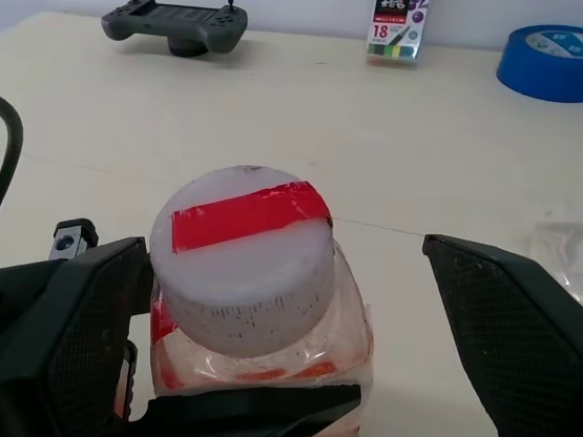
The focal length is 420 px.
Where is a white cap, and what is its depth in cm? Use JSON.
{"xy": [247, 295], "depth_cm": 8.1}
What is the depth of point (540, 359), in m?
0.064
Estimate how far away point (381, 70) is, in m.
0.540
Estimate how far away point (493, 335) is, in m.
0.076
